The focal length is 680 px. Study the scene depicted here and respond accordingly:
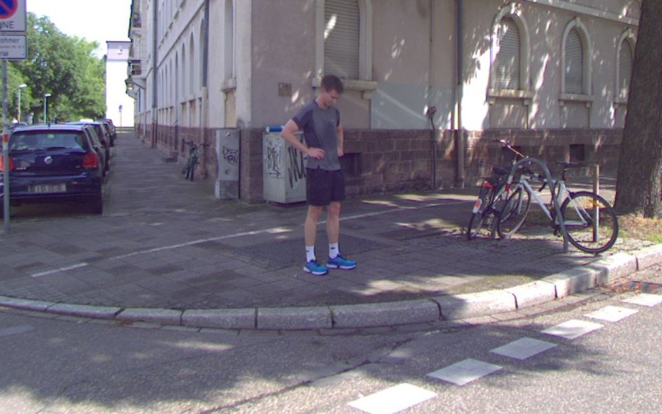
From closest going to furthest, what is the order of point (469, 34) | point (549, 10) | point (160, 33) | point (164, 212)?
1. point (164, 212)
2. point (469, 34)
3. point (549, 10)
4. point (160, 33)

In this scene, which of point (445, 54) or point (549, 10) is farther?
point (549, 10)

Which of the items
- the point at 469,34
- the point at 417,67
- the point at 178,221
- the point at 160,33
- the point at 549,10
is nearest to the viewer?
the point at 178,221

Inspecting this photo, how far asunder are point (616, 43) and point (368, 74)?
390 inches

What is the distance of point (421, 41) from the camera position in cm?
1301

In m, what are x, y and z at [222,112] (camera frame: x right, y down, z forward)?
(-2.12, -1.77, 13.14)

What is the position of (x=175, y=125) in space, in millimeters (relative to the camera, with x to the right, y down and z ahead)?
(-5496, -2758, 23707)

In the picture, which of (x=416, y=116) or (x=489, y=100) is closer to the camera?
(x=416, y=116)

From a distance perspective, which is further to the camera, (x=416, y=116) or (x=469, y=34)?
(x=469, y=34)

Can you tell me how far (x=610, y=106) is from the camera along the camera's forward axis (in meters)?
18.7

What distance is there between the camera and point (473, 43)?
14.2 m

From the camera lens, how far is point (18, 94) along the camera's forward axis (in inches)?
2474

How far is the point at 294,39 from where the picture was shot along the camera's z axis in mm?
10775

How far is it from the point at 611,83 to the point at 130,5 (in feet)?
139

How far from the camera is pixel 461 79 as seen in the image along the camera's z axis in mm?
13787

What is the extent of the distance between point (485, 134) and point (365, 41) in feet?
13.1

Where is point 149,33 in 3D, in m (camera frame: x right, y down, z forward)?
(-9.80, -8.96, 35.67)

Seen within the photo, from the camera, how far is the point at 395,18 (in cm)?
1243

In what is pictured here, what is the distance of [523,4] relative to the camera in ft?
50.5

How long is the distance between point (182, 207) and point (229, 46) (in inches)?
143

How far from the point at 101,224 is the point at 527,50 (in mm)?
10654

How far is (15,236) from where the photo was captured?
27.2ft

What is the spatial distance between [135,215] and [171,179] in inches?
200
